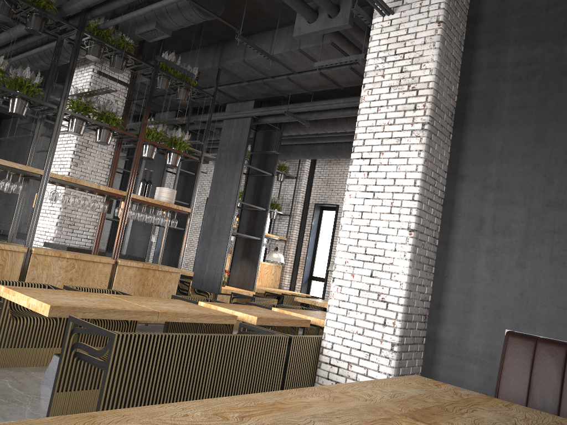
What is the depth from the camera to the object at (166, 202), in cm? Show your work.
Edges: (156, 199), (174, 203)
Physical span across the line of sight ≈ 29.8 cm
Span in the image = sqrt((174 - 156)^2 + (203 - 199)^2) = 18 px
Focal length ≈ 490 px
Depth = focal length * physical span / span in the image = 490 * 29.8 / 18 = 811.2 cm
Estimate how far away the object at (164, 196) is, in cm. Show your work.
Edges: (155, 195), (174, 199)
Physical span across the line of sight ≈ 33.0 cm
Span in the image = sqrt((174 - 155)^2 + (199 - 195)^2) = 19 px
Depth = focal length * physical span / span in the image = 490 * 33.0 / 19 = 851.1 cm
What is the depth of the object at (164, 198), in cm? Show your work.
Edges: (154, 197), (174, 199)
Physical span across the line of sight ≈ 33.2 cm
Span in the image = sqrt((174 - 154)^2 + (199 - 197)^2) = 20 px
Depth = focal length * physical span / span in the image = 490 * 33.2 / 20 = 813.4 cm
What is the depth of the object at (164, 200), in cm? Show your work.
Edges: (155, 199), (175, 199)
Physical span across the line of sight ≈ 32.4 cm
Span in the image = 175 - 155 = 20 px
Depth = focal length * physical span / span in the image = 490 * 32.4 / 20 = 793.8 cm
